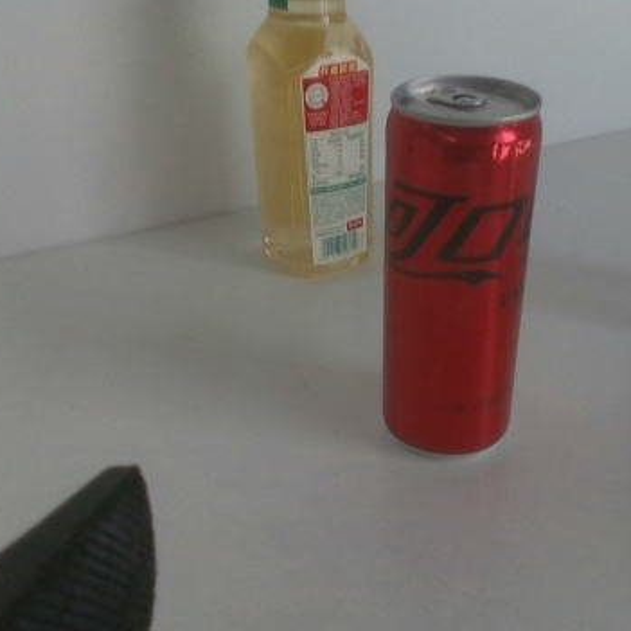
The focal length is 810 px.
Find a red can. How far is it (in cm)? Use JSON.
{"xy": [457, 263], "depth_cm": 29.3}
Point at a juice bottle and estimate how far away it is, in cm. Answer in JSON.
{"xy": [310, 137], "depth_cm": 44.5}
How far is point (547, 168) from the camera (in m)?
0.660
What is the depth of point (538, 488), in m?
0.333
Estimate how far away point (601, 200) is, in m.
0.601
